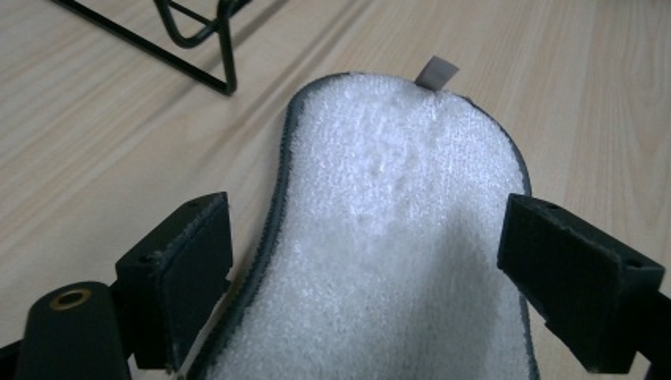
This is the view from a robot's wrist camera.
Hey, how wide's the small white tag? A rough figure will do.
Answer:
Just about 14 millimeters.
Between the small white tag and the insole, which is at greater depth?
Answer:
The small white tag is farther.
